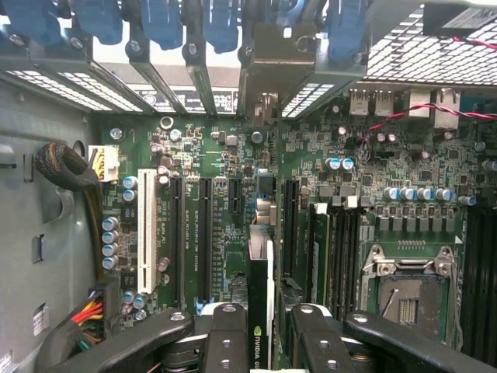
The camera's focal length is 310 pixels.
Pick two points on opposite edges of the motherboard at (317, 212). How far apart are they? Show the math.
Real span ≈ 27.3 cm
Edge pixels: (104, 200), (466, 222)
Span in the image = √((466 − 104)² + (222 − 200)²) = 363 px
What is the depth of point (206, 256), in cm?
22.3
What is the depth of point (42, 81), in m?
0.136
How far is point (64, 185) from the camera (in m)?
0.160
